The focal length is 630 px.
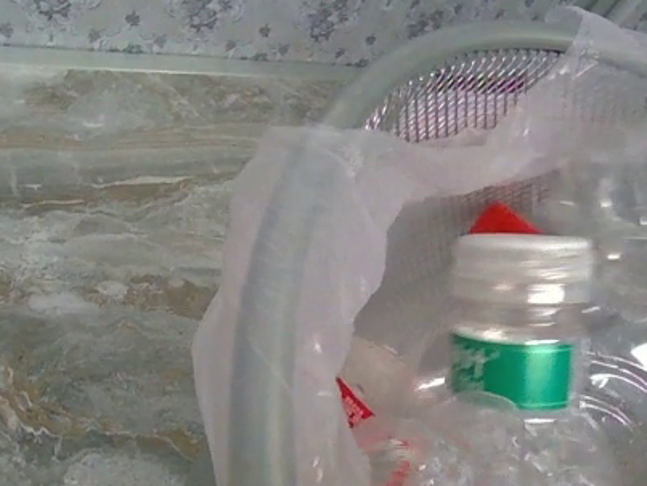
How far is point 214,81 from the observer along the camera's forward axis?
1.761 ft

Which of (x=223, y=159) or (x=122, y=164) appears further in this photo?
(x=223, y=159)

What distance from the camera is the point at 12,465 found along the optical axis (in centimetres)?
31.5

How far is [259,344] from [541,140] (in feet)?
0.468

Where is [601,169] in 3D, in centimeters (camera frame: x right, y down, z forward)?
(9.0, -2.4, 20.1)

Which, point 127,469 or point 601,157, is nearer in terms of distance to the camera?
point 601,157

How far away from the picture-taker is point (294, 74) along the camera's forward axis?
1.947 feet

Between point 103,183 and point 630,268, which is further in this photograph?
point 103,183

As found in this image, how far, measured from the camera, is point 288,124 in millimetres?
543

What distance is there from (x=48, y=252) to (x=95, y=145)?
0.096 metres

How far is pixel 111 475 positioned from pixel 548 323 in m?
0.253

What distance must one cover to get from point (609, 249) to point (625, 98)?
0.049m

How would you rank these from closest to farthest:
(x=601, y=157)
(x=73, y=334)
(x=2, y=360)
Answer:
(x=601, y=157) < (x=2, y=360) < (x=73, y=334)

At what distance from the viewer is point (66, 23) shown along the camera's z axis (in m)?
0.502

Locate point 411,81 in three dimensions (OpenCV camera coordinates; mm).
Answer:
(22, -39, 156)

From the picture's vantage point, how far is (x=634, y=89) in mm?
196

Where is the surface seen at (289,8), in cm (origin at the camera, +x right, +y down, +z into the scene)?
(-2.9, -20.4, 57.0)

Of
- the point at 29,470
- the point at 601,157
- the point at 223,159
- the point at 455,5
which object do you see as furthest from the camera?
the point at 455,5

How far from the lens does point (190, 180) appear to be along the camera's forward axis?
1.531 ft

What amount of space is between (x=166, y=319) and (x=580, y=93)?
0.931 ft

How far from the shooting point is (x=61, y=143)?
0.442 metres

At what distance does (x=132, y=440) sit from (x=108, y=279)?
0.340ft

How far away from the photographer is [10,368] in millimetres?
342
